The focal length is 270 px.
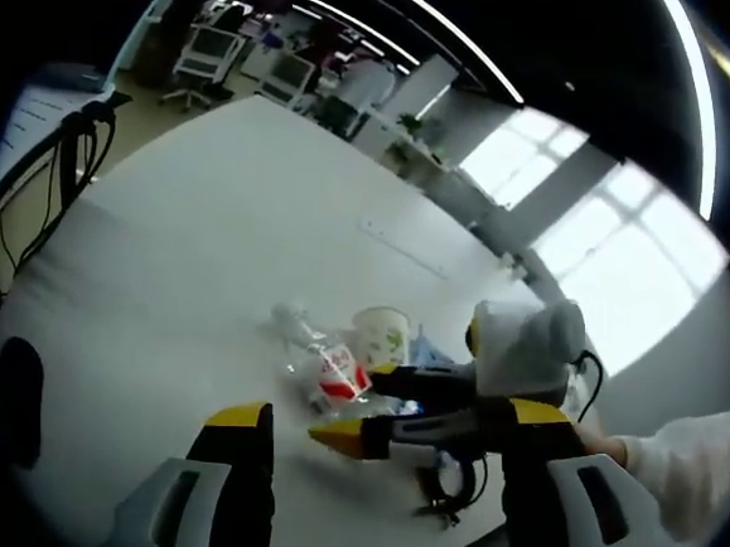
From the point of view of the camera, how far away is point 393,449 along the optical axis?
0.143 metres

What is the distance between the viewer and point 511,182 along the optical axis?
3.242 m

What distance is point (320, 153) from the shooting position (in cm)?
72.0

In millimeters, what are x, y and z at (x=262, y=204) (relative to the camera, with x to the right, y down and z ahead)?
(-163, -111, 397)

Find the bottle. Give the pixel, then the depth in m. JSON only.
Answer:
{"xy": [325, 367], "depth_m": 0.216}

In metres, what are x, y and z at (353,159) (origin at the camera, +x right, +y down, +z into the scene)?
(-0.042, -0.398, 0.875)

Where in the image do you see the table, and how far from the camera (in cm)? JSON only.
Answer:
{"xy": [202, 259], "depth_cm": 26.4}

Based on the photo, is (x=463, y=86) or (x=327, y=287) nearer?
(x=327, y=287)

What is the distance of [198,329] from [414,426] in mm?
204

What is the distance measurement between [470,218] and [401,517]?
100.78 inches

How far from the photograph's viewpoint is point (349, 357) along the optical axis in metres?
0.237

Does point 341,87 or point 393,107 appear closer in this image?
point 341,87

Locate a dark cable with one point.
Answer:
[448,485]

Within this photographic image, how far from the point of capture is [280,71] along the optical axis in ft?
6.299

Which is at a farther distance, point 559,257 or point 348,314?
point 559,257

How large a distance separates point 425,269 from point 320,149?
0.474m

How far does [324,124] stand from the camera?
2498 millimetres

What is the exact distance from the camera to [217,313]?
23.8 cm

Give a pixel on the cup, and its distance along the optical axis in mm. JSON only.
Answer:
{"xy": [381, 334], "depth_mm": 284}

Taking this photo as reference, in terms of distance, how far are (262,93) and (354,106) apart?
3.060 feet

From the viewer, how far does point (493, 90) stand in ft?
12.990
